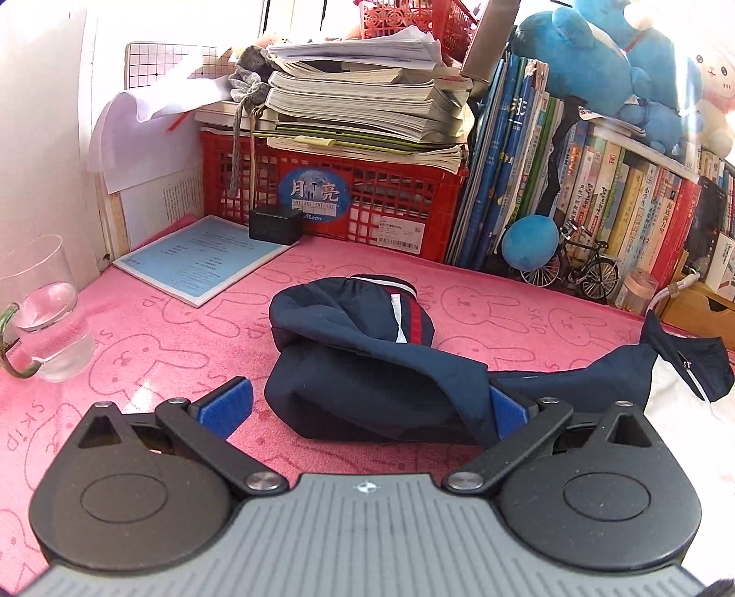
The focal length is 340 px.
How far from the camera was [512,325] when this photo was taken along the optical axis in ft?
1.141

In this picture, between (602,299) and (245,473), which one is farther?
(602,299)

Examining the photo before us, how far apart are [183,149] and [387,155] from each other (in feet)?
1.003

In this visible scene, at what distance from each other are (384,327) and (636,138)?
0.449m

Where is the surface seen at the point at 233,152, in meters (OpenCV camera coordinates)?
(-0.173, -0.190, 0.394)

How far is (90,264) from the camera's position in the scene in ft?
1.003

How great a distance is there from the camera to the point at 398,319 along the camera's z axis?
0.920 feet

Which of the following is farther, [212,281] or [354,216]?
[354,216]

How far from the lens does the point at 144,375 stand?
21.9 centimetres

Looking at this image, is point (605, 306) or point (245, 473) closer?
point (245, 473)

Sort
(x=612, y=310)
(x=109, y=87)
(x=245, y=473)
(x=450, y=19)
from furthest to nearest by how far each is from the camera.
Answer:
1. (x=612, y=310)
2. (x=450, y=19)
3. (x=109, y=87)
4. (x=245, y=473)

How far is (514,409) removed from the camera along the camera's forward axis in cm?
10.2

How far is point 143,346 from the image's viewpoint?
0.803 feet

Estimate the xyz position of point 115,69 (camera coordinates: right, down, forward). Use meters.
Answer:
(-0.307, -0.280, 0.262)

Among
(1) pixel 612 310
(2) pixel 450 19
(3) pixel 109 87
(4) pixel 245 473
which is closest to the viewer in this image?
(4) pixel 245 473

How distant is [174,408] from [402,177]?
372mm

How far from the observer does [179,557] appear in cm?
3.5

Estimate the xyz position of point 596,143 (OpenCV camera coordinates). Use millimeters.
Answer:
(311, -210, 354)

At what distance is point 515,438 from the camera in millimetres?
73

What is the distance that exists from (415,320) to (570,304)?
260 millimetres

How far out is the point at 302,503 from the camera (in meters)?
0.053

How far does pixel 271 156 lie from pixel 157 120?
0.565 feet

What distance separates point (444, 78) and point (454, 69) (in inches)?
0.70
